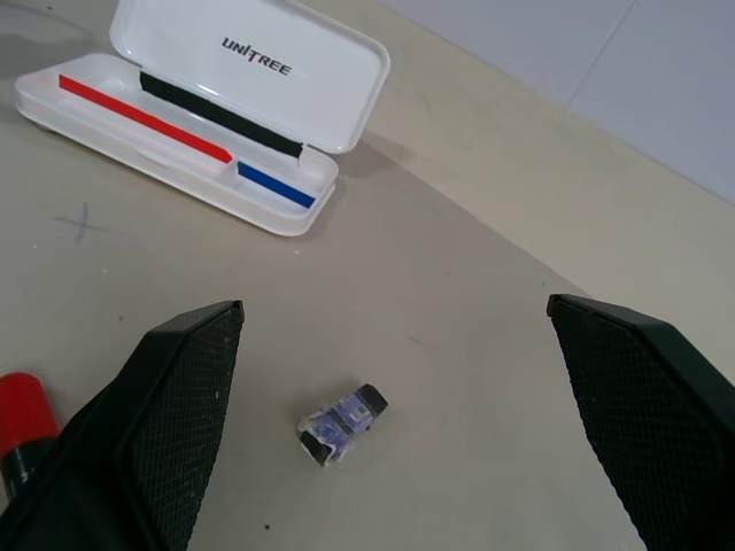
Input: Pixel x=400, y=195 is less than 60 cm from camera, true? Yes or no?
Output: Yes.
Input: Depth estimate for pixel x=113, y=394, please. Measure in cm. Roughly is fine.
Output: Approximately 6 cm.
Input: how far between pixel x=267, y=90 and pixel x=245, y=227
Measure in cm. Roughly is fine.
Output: Looks like 11 cm.
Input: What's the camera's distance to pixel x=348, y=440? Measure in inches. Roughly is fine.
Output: Roughly 7 in from the viewpoint.
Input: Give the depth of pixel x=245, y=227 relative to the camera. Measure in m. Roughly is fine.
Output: Its depth is about 0.28 m.
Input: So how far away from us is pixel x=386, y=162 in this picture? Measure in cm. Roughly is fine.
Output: The camera is 39 cm from pixel x=386, y=162.
